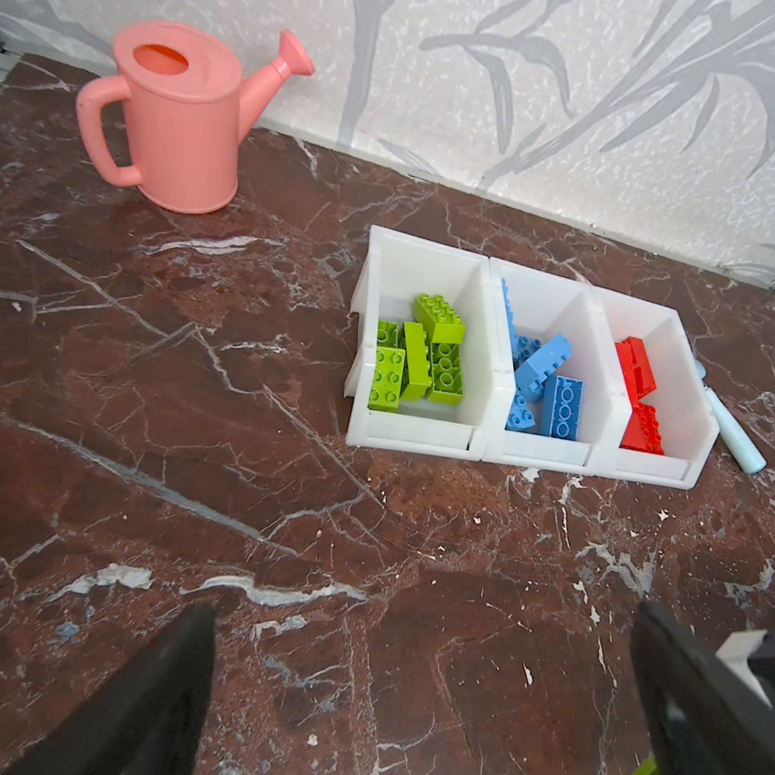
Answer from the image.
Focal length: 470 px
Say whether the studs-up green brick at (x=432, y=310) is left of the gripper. No
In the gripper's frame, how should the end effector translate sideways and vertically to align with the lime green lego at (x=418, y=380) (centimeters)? The in-plane displacement from the gripper axis to the lime green lego at (x=418, y=380) amounts to 0.1cm right and 11.5cm down.
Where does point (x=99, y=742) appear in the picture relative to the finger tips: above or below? Point (x=99, y=742) appears below the finger tips in the picture.
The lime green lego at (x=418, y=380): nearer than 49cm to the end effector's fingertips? Yes
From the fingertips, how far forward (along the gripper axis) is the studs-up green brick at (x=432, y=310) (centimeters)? That'd be 36.9cm.
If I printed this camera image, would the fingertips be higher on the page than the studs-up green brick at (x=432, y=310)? No.
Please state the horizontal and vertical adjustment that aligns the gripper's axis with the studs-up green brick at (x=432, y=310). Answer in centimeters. It's 1.5cm right and 7.5cm down in the gripper's frame.
